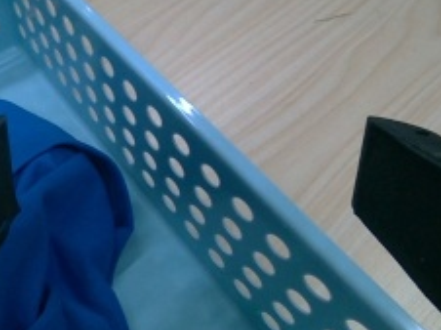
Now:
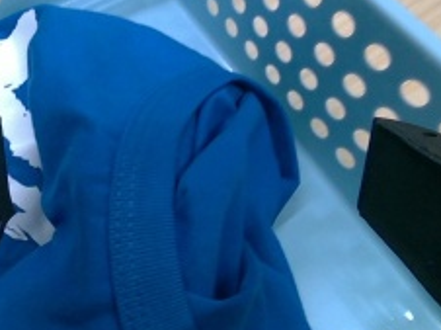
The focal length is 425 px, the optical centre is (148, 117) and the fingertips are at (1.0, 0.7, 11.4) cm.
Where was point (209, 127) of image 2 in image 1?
[26, 188]
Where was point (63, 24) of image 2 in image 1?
out of view
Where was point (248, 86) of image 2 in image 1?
[78, 148]
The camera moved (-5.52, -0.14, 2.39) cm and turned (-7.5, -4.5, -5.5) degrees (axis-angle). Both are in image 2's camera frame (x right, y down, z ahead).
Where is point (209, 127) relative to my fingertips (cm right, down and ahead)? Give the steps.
Match in image 1: (26, 188)
Lens distortion: small
With the camera's turn undone = (26, 188) rotated by (7.5, 4.5, 5.5) degrees = (59, 121)
Parallax in x = 59 - 209 = -150 px
Pixels from centre = 59 - 148 = -89 px
Depth = (focal length × move right - pixels from centre × move ahead) / parallax = (425 × (-5.52) - (-89) × 2.39) / (-150) = (-2346 - (-212.71)) / (-150) = -2133.29 / (-150) = 14.2 cm
Right of the camera = (x - centre x) × depth / focal length = (209 - 148) × 14.2 / 425 = 2.0 cm
Down from the camera = (y - centre y) × depth / focal length = (127 - 117) × 14.2 / 425 = 0.3 cm
From the fingertips = (right, down, depth) - fingertips = (2.0, 0.3, 14.2) - (1.0, 0.7, 11.4) = (1.0, -0.4, 2.8) cm
Between the fingers? no
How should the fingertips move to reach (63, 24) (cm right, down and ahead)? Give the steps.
Match in image 1: out of view, so can't triangulate
Depth by eye ≈ 15.3 cm
Right of the camera = (x - centre x) × depth / focal length = (63 - 148) × 15.3 / 425 = -3.1 cm
Down from the camera = (y - centre y) × depth / focal length = (24 - 117) × 15.3 / 425 = -3.3 cm
From the fingertips = (right, down, depth) - fingertips = (-3.1, -3.3, 15.3) - (1.0, 0.7, 11.4) = (-4.1, -4.0, 3.9) cm
Between the fingers? no
